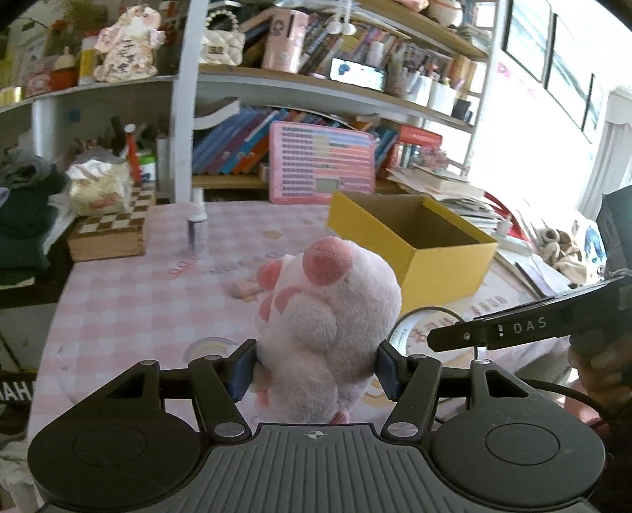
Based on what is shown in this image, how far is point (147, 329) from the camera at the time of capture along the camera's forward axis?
0.318 metres

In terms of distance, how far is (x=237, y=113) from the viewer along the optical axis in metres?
0.618

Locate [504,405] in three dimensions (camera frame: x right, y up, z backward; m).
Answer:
(0.049, -0.035, -0.061)

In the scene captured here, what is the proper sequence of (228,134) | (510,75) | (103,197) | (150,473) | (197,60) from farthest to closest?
1. (510,75)
2. (228,134)
3. (197,60)
4. (103,197)
5. (150,473)

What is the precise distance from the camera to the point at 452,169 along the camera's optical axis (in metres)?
1.006

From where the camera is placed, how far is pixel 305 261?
117 mm

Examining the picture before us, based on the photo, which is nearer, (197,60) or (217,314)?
(217,314)

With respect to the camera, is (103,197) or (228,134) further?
(228,134)

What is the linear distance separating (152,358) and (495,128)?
5.882 feet

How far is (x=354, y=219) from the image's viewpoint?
1.515 ft

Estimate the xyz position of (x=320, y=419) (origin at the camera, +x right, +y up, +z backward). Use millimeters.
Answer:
(1, -61, -112)

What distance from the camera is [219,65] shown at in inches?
20.00

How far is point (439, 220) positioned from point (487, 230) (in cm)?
39.0

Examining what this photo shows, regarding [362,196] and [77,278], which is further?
[362,196]

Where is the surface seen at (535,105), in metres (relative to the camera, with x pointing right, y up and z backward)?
(1.428, 1.101, -1.303)

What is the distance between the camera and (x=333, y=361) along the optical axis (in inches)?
4.52

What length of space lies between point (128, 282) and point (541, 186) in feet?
8.435

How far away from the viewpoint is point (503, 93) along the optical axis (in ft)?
3.834

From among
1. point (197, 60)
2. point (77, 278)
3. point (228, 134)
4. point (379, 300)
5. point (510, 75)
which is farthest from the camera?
point (510, 75)

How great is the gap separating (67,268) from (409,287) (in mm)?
546

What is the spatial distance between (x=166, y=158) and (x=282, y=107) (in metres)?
0.327

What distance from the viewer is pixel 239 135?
688 mm

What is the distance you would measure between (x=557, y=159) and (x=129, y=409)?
2814 millimetres
